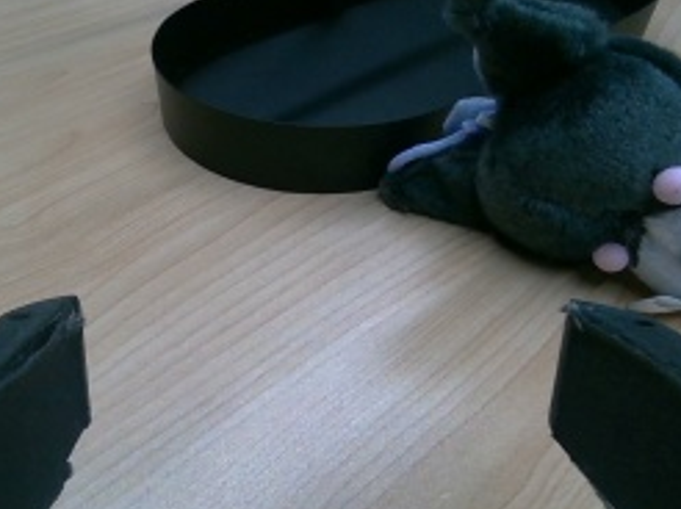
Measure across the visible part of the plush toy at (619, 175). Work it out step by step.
Real size ≈ 6.3 cm
Endpoints: (585, 261), (669, 53)
Size in pixels = √((669 - 585)² + (261 - 53)²) = 224 px
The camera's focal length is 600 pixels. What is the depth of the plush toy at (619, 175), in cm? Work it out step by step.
Depth = focal length · real size / size in pixels = 600 · 6.3 / 224 = 16.9 cm
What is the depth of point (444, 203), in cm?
22.1
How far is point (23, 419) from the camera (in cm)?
7.7
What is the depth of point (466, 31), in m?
0.17
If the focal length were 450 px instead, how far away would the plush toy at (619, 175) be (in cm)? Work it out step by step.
Depth = focal length · real size / size in pixels = 450 · 6.3 / 224 = 12.7 cm
